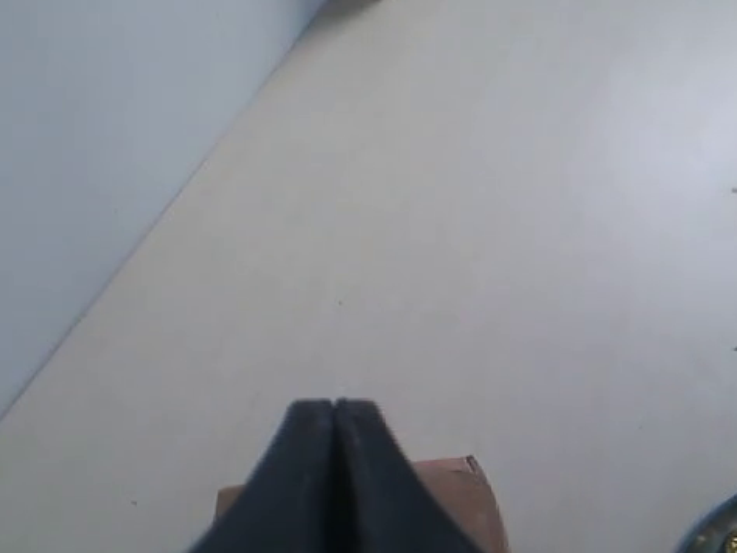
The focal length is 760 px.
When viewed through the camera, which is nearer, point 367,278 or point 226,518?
point 226,518

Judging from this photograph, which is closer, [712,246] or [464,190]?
[712,246]

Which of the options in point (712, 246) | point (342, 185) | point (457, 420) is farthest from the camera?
point (342, 185)

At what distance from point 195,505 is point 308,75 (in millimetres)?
497

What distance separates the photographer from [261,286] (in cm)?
64.0

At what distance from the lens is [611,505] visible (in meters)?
0.45

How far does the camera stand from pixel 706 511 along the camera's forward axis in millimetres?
436

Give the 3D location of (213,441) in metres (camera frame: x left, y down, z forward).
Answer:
(0.111, 0.119, 0.550)

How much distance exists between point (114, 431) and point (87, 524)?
0.238 ft

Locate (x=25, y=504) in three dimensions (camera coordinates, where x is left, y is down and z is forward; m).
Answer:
(0.250, 0.166, 0.557)

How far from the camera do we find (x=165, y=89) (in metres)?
0.71

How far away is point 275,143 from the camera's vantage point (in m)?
0.77

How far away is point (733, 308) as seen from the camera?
1.685 ft

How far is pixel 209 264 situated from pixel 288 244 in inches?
2.96

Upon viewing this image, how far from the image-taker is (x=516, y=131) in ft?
2.23

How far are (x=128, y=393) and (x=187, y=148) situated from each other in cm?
27.1

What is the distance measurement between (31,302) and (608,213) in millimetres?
463

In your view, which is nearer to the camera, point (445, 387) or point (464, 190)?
point (445, 387)

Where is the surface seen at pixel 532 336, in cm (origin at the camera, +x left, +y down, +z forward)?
(-11.3, 4.1, 53.8)

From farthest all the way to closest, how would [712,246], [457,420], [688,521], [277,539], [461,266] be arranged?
[461,266]
[712,246]
[457,420]
[688,521]
[277,539]

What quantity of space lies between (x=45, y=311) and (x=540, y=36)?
0.53 m

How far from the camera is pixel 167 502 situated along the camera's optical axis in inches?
20.76

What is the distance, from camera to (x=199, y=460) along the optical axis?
0.54 m
